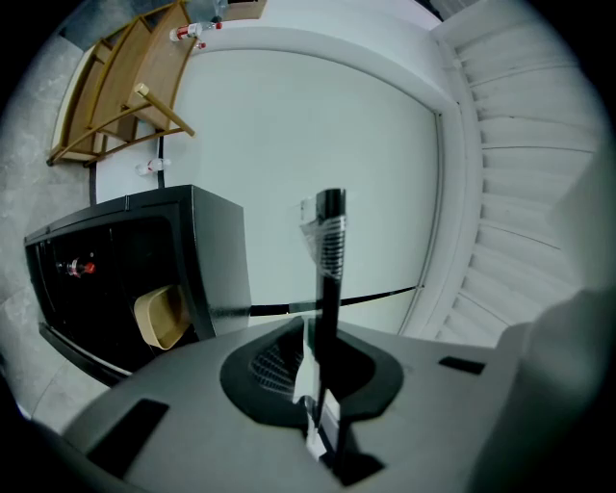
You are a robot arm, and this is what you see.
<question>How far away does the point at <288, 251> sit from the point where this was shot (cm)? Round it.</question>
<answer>89cm</answer>
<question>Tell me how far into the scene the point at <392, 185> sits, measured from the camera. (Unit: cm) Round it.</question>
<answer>92cm</answer>
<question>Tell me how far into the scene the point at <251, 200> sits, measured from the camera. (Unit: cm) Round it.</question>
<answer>75cm</answer>
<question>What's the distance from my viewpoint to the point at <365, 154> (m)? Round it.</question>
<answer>0.81m</answer>
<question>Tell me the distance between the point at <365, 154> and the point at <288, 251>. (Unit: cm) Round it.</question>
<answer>80cm</answer>
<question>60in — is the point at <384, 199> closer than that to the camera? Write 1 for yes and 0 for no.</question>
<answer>1</answer>
